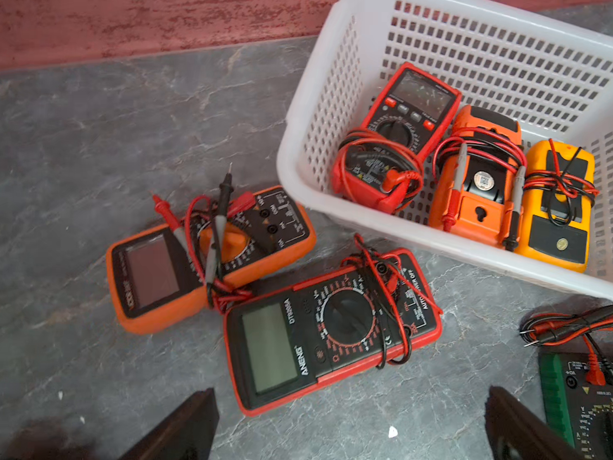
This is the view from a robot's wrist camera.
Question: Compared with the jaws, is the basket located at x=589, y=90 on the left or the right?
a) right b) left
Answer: a

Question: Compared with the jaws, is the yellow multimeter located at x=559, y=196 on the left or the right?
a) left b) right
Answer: b

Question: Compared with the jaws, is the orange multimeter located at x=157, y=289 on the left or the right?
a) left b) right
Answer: a

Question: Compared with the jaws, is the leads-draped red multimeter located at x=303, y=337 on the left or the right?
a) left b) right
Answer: a

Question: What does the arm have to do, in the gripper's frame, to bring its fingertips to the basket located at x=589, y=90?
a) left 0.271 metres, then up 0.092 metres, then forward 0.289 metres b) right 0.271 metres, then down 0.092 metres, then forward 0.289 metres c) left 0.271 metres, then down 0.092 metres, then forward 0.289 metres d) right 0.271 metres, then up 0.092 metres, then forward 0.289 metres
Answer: d

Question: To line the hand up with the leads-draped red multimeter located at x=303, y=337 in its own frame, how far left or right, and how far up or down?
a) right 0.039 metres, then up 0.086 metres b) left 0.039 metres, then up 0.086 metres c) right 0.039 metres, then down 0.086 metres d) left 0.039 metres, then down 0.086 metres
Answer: d

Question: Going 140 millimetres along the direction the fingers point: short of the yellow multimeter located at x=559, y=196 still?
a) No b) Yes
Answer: b

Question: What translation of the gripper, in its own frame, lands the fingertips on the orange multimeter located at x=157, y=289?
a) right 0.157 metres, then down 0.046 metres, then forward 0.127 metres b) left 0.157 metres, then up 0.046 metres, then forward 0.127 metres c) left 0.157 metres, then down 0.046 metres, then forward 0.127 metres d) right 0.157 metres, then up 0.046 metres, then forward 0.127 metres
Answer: c

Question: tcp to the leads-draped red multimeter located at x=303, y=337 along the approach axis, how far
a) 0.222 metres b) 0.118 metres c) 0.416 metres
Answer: b

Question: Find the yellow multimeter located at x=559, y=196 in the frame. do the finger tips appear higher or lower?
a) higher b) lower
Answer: b

